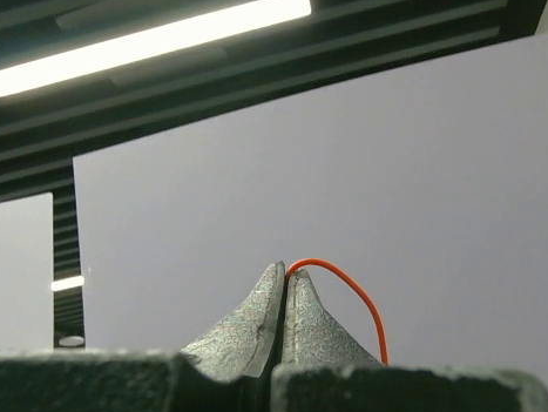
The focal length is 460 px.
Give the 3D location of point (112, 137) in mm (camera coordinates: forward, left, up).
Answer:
(2003, 680, 285)

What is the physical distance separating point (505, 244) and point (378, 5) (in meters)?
1.21

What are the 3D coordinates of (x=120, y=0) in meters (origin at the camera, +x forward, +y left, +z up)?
(1.444, 0.462, 0.620)

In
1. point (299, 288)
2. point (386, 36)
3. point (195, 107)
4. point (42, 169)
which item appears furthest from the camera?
point (42, 169)

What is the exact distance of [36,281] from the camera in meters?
0.74

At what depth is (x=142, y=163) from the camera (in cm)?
67.8

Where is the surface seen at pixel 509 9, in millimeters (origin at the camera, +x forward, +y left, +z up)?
(1605, -848, 705)

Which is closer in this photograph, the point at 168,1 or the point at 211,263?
the point at 211,263

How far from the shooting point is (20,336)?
0.72 meters

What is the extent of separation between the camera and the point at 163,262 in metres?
0.63

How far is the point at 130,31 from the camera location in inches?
60.07

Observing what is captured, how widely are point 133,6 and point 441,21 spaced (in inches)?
40.72

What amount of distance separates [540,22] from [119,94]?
1.60m

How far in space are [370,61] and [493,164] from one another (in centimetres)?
128.3

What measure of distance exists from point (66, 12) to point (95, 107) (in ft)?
1.34

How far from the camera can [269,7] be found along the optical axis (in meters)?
1.49

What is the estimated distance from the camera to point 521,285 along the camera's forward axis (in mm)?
521

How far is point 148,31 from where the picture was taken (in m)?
1.53

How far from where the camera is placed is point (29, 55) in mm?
1577

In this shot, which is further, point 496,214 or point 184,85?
point 184,85

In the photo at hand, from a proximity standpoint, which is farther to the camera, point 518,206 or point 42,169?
point 42,169

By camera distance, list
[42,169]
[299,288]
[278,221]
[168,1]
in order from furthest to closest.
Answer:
[42,169] → [168,1] → [278,221] → [299,288]

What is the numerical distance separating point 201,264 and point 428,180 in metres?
0.32
